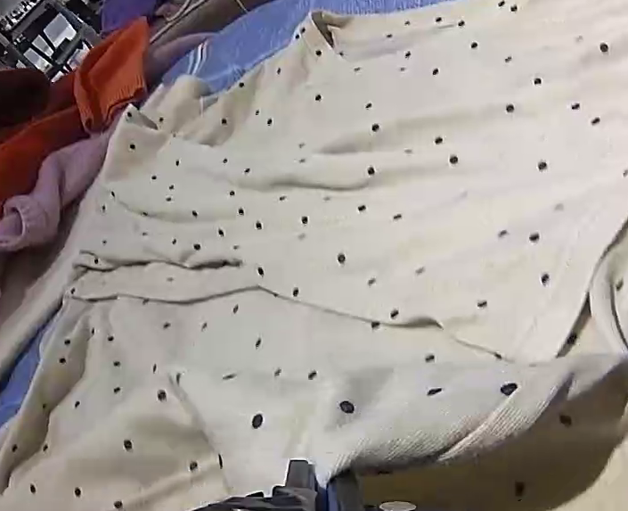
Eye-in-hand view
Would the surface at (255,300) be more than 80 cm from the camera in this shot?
no
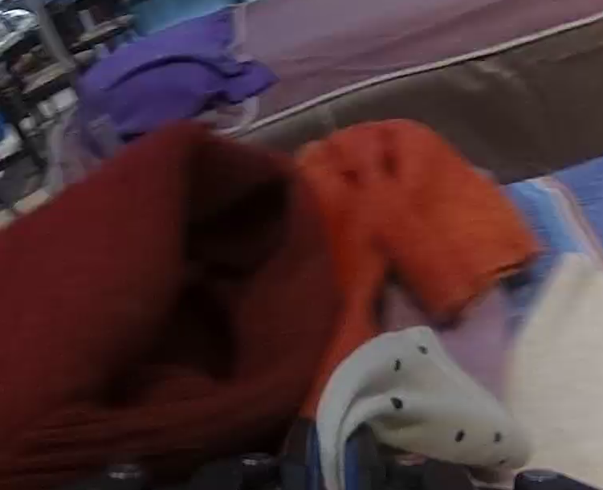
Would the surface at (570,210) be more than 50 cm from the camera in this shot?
no
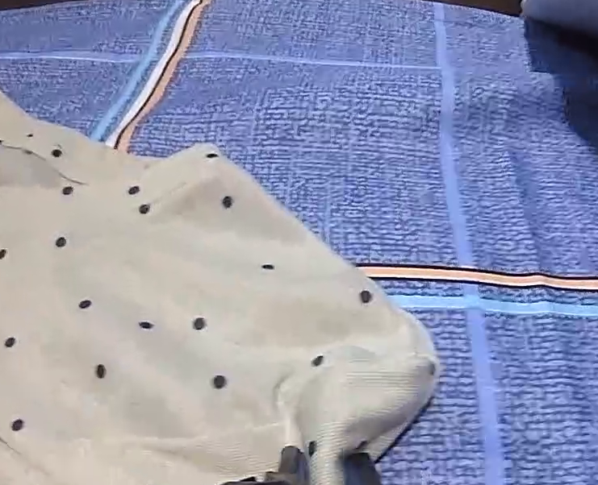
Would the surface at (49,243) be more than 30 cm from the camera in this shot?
no
